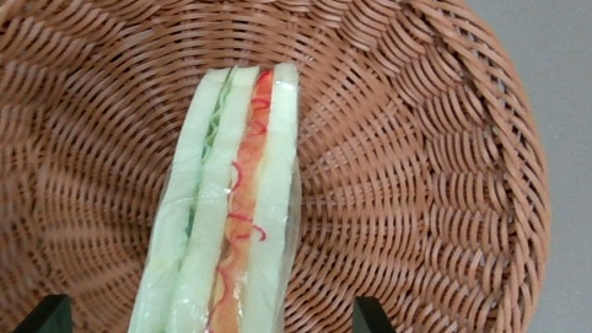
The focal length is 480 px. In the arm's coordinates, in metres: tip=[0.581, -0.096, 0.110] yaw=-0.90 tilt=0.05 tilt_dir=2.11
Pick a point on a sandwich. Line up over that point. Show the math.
Sandwich: at (224, 254)
Going straight down, the gripper lands at: (216, 302)
Offset right in the picture ≈ 0.002 m
Offset up in the picture ≈ 0.014 m
Picture right, in the arm's axes = (cos(yaw), sin(yaw)) = (cos(-0.90), sin(-0.90)) = (0.622, -0.783)
Picture up, in the arm's axes = (-sin(yaw), cos(yaw)) = (0.783, 0.622)
Move = offset right × picture right + offset up × picture up = 0.002 × (0.622, -0.783) + 0.014 × (0.783, 0.622) = (0.012, 0.007) m
New position = tip + move = (0.581, -0.096) + (0.012, 0.007) = (0.593, -0.089) m
Distance to move = √(0.012² + 0.007²) = 0.014 m
Already lined up (within 0.02 m)? 0.014 < 0.02, so yes
